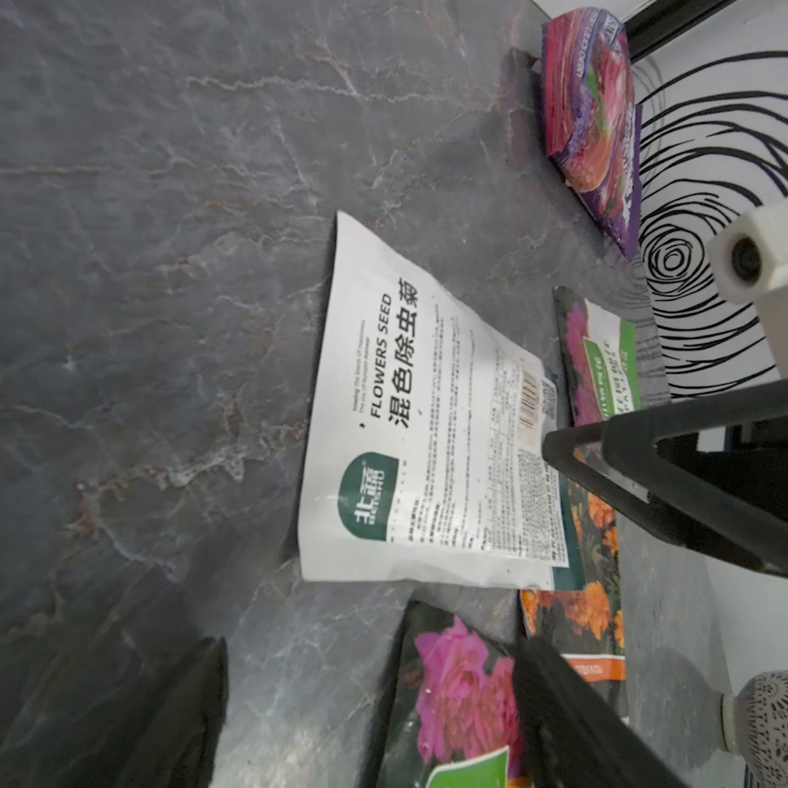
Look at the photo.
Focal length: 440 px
How far left/right, up/down and in/out from the fingertips is the red-pink flower-field seed packet at pixel <454, 740>?
Right 2.9 centimetres, down 7.3 centimetres and forward 2.0 centimetres
